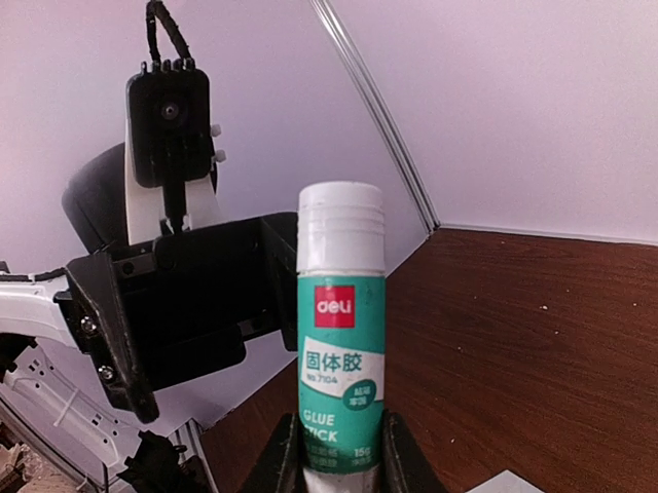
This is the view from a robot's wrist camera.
[INFO] the white cap at (341, 213) width across: 22mm
[INFO] distance the white cap at (341, 213) to the glue stick at (341, 295): 20mm
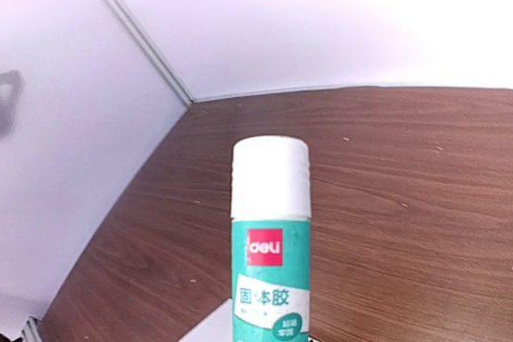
[INFO] distance the white cap at (271, 164) to the glue stick at (271, 199): 10mm
